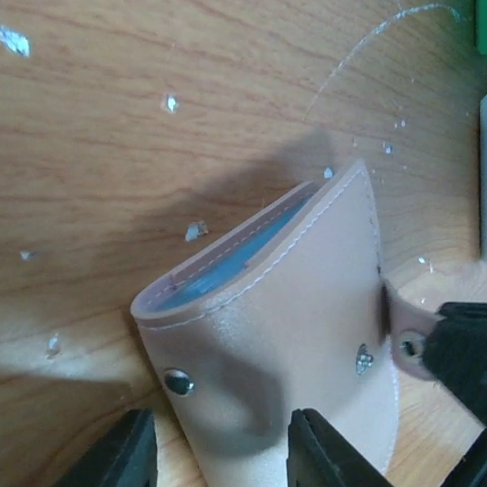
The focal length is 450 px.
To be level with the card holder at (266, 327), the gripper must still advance 0.3 in.
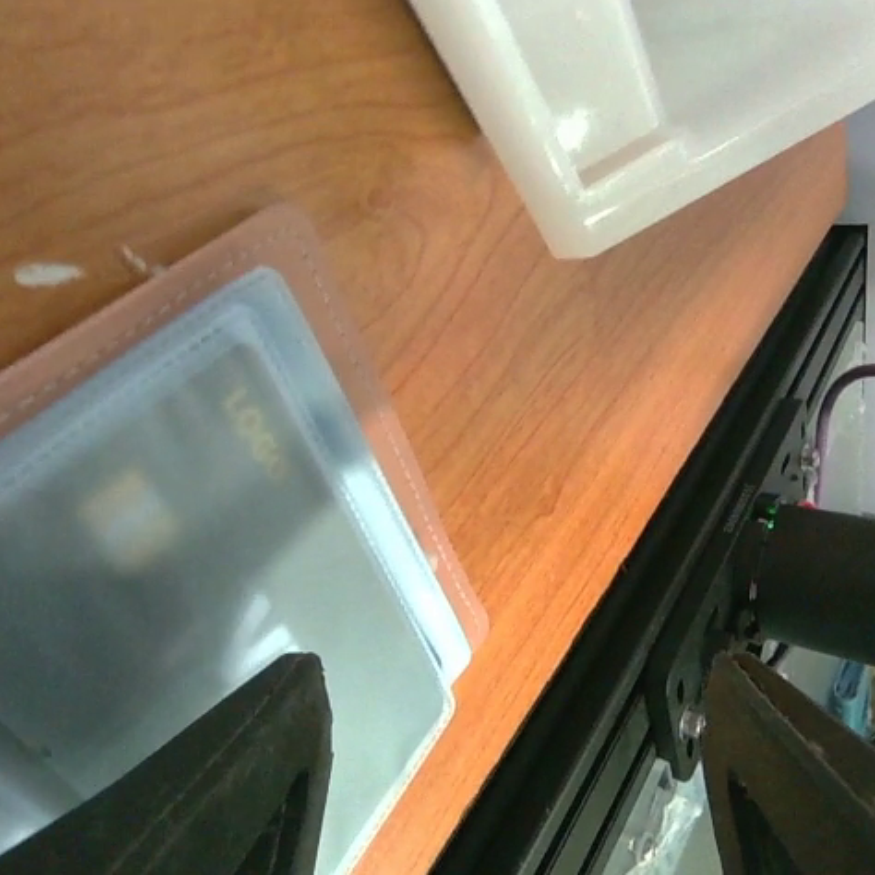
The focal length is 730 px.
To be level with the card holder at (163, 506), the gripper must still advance 0.3 in.
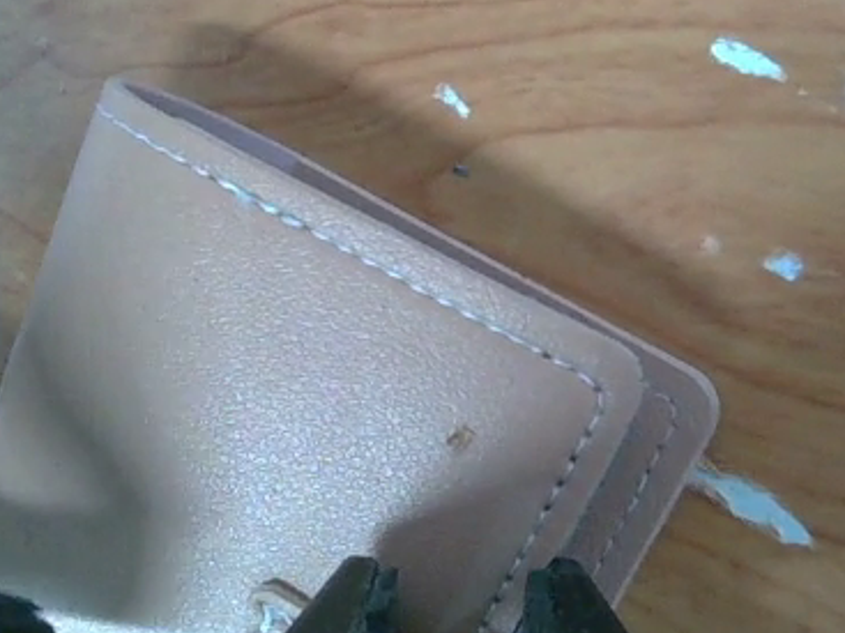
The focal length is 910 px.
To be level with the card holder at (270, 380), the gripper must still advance 0.5 in.
